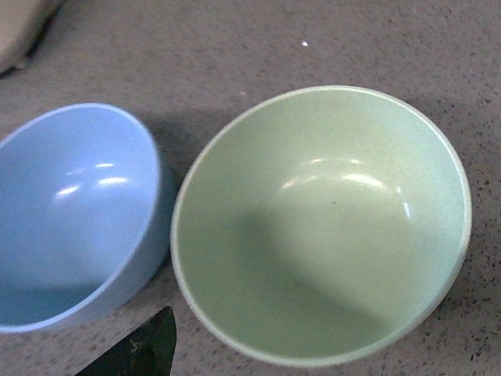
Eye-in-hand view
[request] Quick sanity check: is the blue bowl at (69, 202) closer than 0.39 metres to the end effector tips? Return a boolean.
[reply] true
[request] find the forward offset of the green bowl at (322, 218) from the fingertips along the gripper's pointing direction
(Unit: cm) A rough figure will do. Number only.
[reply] 13
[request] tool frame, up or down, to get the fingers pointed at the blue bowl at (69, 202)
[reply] down
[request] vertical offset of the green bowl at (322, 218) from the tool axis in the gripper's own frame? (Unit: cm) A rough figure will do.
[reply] down by 5
